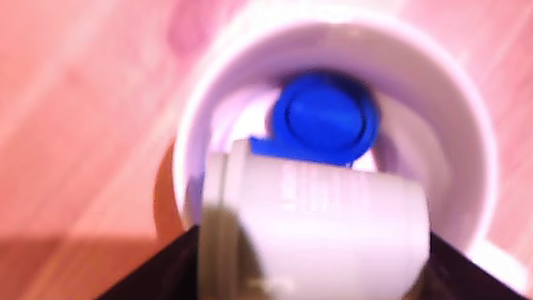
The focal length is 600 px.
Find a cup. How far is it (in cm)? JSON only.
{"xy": [296, 233], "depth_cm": 10.0}
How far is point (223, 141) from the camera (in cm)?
21.7
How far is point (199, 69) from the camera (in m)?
0.23
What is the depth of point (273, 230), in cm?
9.9
